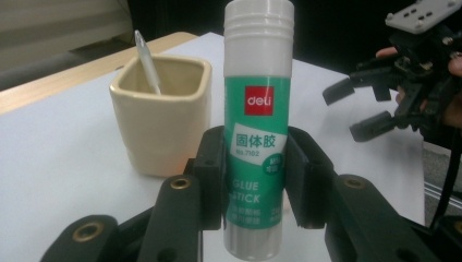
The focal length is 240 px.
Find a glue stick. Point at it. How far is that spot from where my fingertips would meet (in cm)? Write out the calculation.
Where the fingertips would meet: at (251, 146), depth ≈ 11.4 cm
Glue stick: at (258, 19), depth ≈ 8.1 cm
Ahead = object depth - fingertip depth = 8.1 - 11.4 = -3.3 cm
Right of the fingertips ≈ 0.0 cm
Down from the fingertips ≈ -4.6 cm
Distance = √(ahead² + right² + down²) = √((-3.3)² + 0.0² + (-4.6)²) = 5.7 cm
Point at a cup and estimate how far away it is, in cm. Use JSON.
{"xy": [162, 121], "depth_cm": 20.1}
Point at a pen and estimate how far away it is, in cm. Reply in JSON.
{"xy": [143, 49], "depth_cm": 22.5}
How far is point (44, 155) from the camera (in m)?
0.268
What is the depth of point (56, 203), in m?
0.227
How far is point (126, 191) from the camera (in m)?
0.244
